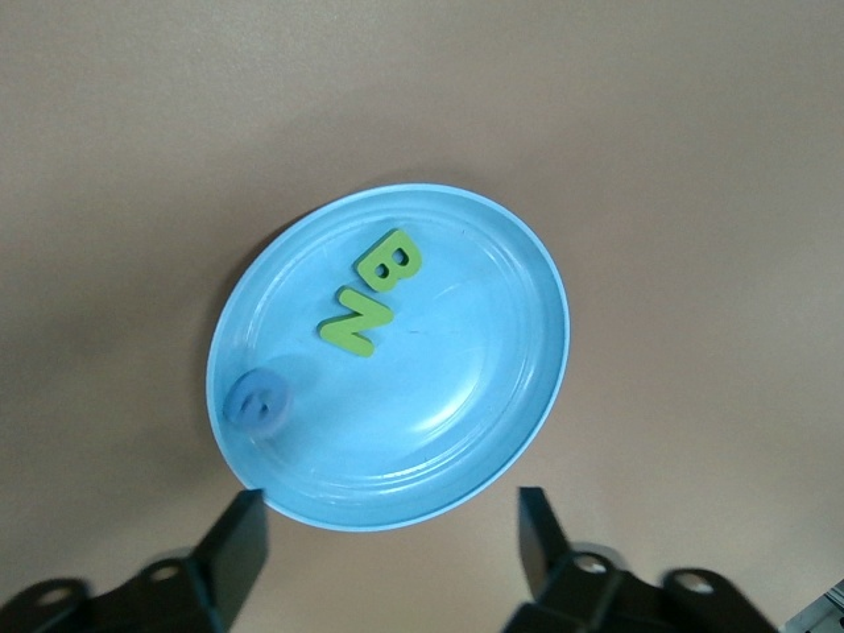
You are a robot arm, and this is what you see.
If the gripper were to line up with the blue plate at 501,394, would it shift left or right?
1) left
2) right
2
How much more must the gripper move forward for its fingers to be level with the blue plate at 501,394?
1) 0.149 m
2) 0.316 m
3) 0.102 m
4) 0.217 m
1
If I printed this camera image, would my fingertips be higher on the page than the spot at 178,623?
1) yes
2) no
1
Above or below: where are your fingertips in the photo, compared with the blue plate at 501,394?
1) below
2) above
1
